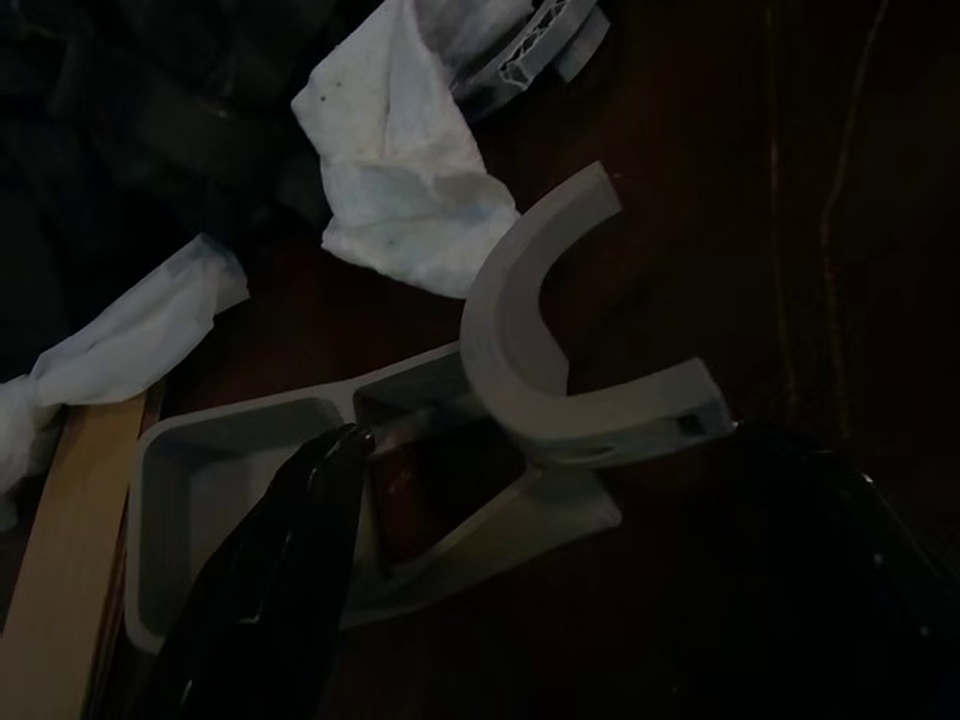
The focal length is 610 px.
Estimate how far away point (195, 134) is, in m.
0.167
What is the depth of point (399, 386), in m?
0.126
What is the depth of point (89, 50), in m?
0.162
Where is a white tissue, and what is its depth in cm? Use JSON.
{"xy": [158, 321], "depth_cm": 17.8}
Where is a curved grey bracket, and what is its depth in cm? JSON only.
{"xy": [668, 411], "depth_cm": 7.5}
